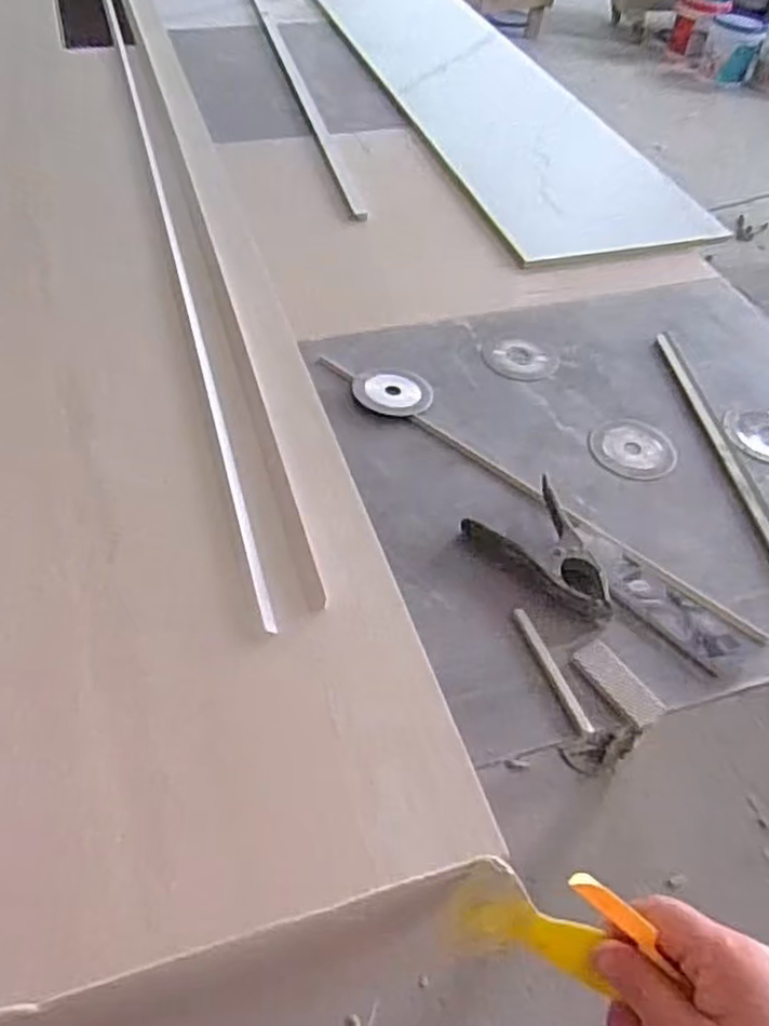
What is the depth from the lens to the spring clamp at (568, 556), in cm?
76.4
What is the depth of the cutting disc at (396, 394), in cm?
95.1
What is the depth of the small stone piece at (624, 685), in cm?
69.1
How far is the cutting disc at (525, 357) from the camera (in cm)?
101.3
